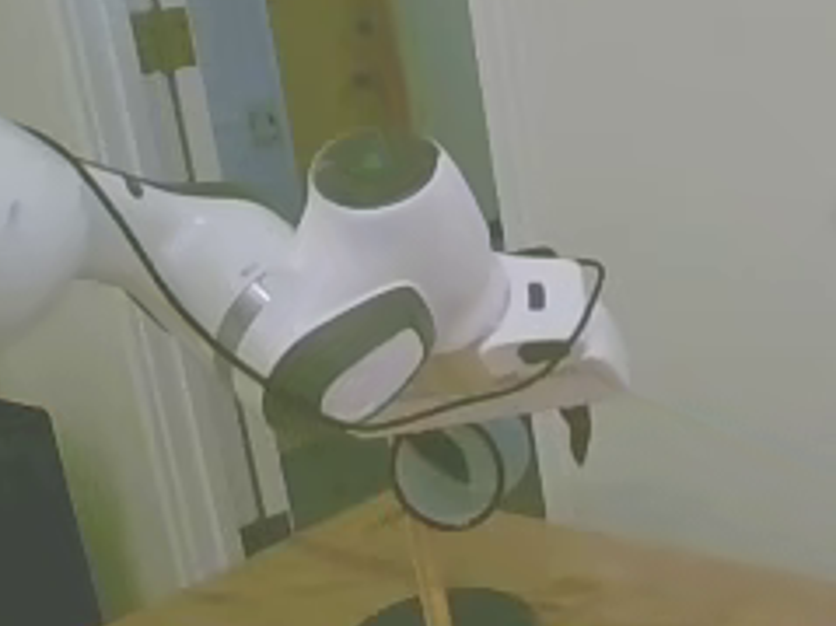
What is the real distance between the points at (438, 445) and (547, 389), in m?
0.11
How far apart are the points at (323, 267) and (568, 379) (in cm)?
22.2
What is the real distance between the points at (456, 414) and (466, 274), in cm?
17.0
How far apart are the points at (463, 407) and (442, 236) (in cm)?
19.6
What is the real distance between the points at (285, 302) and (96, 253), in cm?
10.3
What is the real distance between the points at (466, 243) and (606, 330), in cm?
14.6
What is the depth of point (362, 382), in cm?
75.3
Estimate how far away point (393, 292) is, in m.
0.75
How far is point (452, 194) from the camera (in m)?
0.76
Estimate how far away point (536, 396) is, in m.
0.92
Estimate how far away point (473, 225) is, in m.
0.78
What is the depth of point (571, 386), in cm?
91.3
